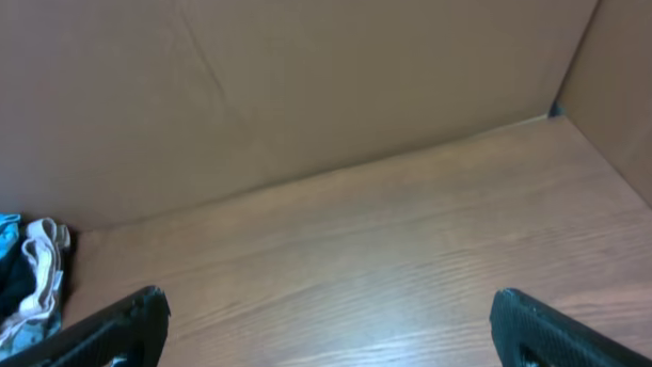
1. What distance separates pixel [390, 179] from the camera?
approximately 0.754 m
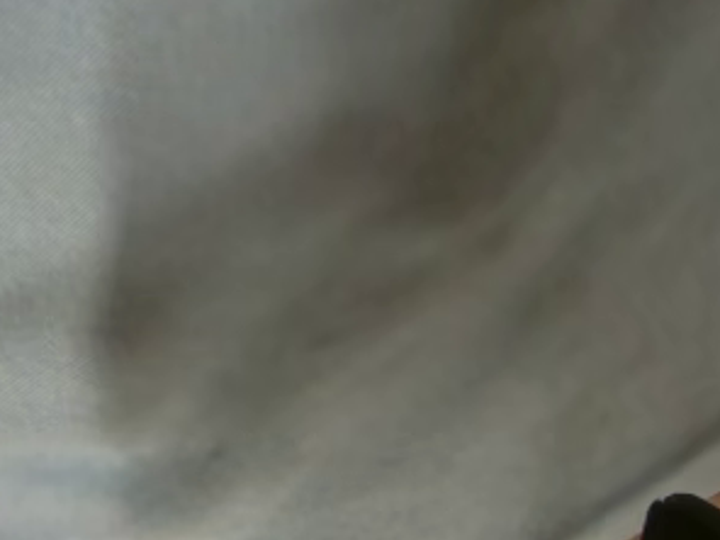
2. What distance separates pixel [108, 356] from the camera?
approximately 0.154 m
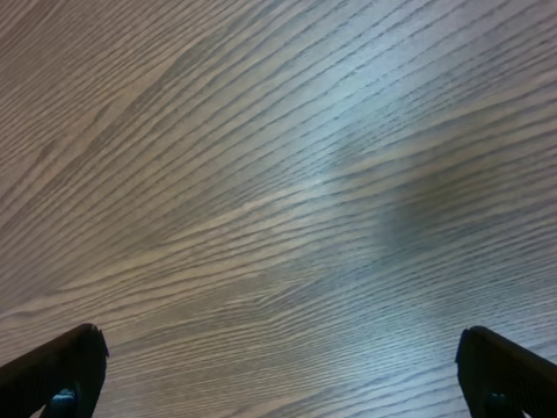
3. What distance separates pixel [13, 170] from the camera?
approximately 0.350 m
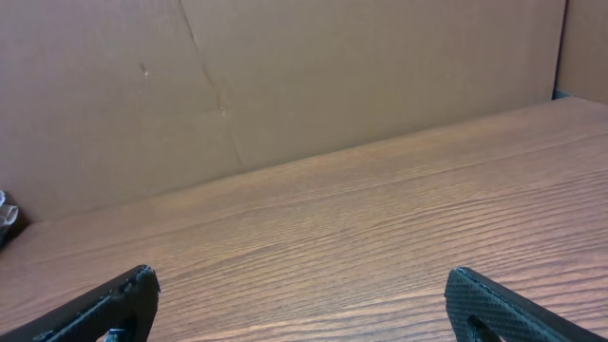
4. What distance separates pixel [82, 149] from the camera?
approximately 0.596 m
